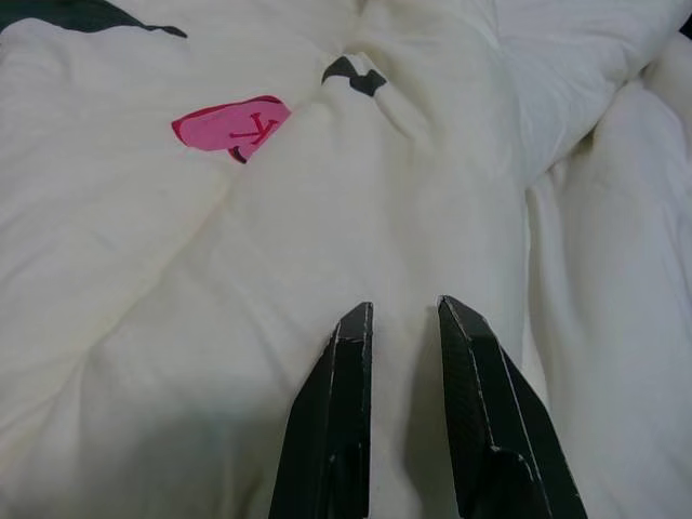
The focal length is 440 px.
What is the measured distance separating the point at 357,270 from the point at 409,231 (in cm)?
2.3

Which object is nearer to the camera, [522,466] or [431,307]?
[522,466]

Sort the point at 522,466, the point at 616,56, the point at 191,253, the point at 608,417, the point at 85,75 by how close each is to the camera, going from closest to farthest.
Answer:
1. the point at 522,466
2. the point at 191,253
3. the point at 608,417
4. the point at 85,75
5. the point at 616,56

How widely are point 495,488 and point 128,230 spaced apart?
0.148 metres

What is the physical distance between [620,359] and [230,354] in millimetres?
182

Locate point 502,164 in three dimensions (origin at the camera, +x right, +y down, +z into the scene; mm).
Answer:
(55, -34, 158)

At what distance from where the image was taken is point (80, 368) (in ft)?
0.357

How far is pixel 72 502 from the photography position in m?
0.091

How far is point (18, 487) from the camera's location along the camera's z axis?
95 mm

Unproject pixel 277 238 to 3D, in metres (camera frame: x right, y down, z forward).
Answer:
(-0.021, -0.006, 0.131)

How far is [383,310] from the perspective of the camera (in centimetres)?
11.2

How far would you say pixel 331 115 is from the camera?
17.5 cm

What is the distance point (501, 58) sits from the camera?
19.7 centimetres

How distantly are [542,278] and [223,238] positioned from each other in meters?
0.153

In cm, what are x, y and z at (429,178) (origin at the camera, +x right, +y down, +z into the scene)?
(2.8, -2.7, 14.9)

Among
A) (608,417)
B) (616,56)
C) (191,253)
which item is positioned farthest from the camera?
(616,56)

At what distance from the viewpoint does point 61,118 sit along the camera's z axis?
0.211 m

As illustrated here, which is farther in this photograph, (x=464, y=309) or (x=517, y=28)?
(x=517, y=28)

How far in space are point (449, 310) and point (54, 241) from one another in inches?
5.40

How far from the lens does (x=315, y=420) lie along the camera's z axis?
74 millimetres

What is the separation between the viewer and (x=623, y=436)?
0.176m

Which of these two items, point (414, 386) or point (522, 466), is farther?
point (414, 386)

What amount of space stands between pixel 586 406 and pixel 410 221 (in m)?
0.117
